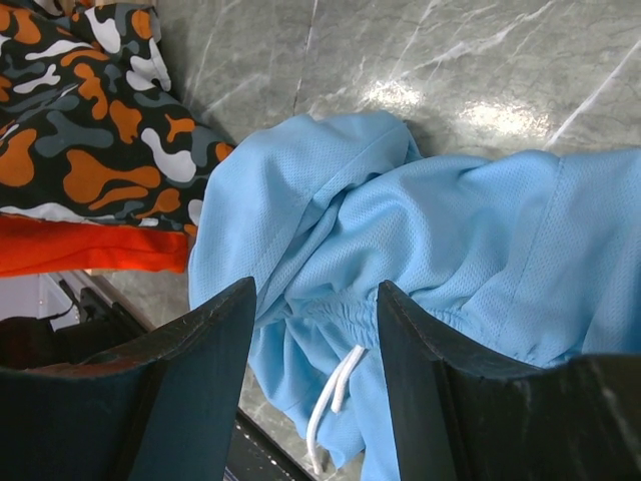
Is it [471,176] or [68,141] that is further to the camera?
[68,141]

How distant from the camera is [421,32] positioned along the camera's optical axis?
239mm

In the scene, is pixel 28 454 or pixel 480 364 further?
pixel 480 364

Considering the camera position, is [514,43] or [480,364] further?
[514,43]

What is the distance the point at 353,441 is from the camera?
28.5cm

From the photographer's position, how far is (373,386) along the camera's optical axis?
0.866 feet

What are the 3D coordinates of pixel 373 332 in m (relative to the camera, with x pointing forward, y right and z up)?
(0.247, 0.028, -0.059)

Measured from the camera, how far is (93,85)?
0.32 m

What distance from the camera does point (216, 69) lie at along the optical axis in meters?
0.36

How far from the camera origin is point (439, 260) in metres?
0.19

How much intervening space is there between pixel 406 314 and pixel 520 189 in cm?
12.3

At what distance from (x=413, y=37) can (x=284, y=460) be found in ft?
1.20

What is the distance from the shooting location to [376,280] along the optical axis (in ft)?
0.69

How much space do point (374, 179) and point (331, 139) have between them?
0.03 m

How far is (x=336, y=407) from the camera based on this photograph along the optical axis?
11.20 inches

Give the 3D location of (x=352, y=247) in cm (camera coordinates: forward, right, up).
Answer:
(20.4, 1.2, -0.4)

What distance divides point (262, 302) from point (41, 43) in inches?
13.72
